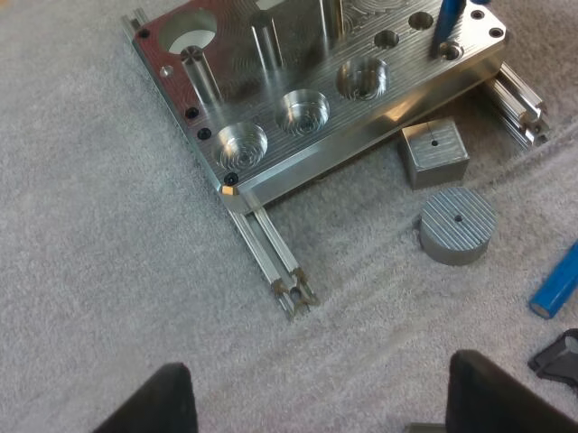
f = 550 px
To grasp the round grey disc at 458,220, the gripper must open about 1.9 inches.
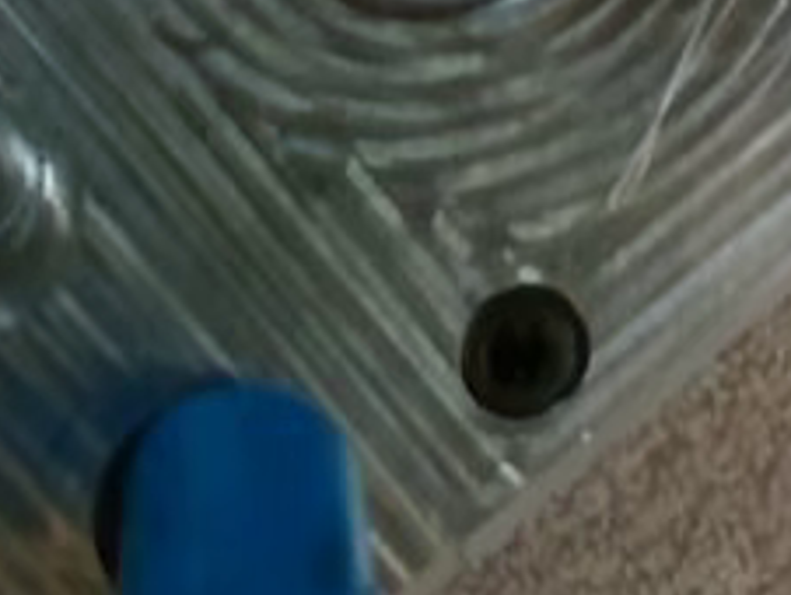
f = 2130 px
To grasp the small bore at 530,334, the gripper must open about 0.4 inches.
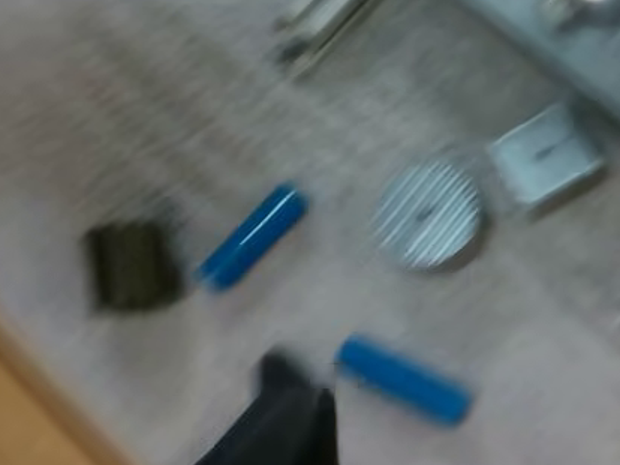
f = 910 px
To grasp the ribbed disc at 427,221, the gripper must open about 1.9 inches.
